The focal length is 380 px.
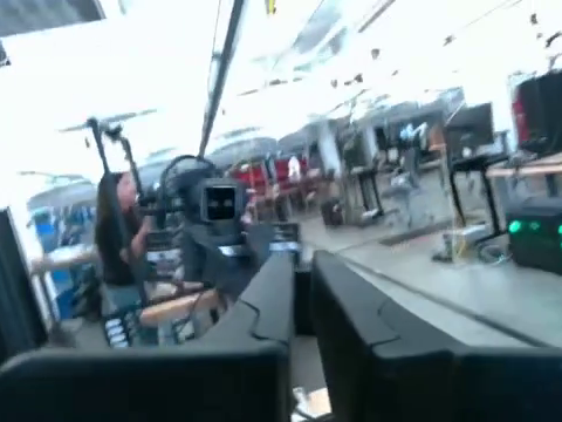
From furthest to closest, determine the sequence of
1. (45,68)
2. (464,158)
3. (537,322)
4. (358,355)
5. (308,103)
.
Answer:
(308,103) > (464,158) > (45,68) > (537,322) > (358,355)

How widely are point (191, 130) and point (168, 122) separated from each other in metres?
0.251

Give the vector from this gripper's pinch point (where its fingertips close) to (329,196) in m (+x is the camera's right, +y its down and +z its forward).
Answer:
(0.595, -0.202, 4.733)

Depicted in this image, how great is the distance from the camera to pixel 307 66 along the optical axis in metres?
4.589

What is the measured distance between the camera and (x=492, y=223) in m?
4.238

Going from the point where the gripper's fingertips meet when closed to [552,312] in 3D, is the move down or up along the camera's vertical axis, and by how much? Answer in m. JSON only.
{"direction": "down", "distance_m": 0.667}

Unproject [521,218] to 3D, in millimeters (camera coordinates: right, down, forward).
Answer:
(2104, 67, 3454)

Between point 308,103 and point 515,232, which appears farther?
point 308,103

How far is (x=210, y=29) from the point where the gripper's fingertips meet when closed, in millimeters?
3903

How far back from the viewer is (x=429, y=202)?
4.687m

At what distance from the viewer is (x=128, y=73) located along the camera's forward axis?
3.522m

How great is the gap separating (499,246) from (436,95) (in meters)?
1.784

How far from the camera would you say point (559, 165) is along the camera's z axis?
3.146m

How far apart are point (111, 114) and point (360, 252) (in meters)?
3.431

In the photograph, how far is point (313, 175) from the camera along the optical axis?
4.782 m

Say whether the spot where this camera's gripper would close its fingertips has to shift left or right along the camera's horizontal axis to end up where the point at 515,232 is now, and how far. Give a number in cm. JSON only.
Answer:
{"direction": "right", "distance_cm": 209.3}

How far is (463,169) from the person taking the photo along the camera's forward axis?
4253mm

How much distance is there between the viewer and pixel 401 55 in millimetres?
4564

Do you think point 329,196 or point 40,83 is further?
point 329,196

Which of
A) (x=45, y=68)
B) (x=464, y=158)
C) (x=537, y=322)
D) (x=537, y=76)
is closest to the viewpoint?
(x=537, y=322)

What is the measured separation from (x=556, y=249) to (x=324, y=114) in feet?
8.925

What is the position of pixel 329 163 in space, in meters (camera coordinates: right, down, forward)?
(0.597, -0.592, 4.817)

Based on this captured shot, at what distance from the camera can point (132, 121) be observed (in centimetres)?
365.9

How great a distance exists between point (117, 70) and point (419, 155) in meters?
3.434

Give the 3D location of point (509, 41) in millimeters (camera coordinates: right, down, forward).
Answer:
(2274, -1686, 3904)

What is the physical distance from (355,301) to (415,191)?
4946 millimetres

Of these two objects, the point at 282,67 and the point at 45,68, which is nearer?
the point at 45,68
